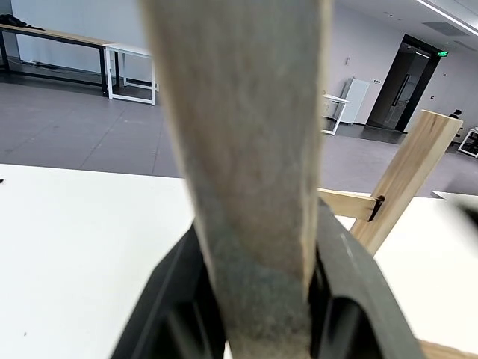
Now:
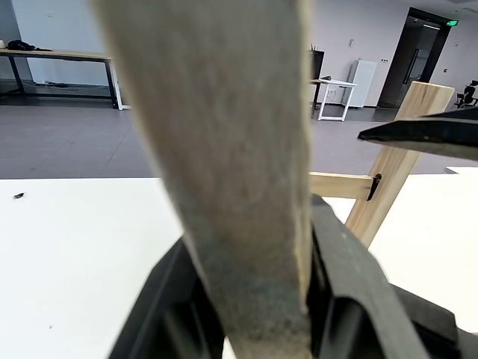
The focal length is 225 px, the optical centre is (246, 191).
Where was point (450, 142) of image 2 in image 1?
moved
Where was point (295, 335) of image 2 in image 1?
on the gripper
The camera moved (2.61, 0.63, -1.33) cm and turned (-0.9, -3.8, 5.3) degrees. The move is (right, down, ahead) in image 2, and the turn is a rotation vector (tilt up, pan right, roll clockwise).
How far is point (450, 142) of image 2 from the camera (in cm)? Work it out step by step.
In image 1: it moved, so can't triangulate
Depth ~ 10.9 cm
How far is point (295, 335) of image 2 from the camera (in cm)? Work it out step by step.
In image 1: it moves with the camera, so can't triangulate
Depth ~ 6.2 cm
